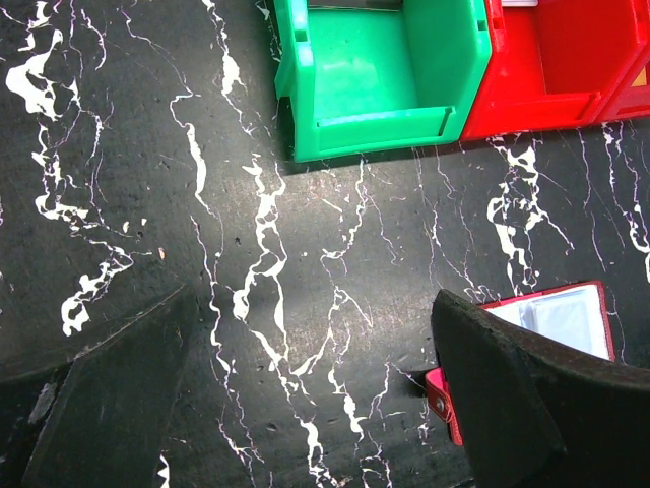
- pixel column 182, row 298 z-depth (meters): 0.135
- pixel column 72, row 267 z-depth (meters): 0.255
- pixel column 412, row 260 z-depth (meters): 0.307
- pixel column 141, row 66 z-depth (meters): 0.266
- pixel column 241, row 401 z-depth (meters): 0.277
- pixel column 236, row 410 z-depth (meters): 0.276
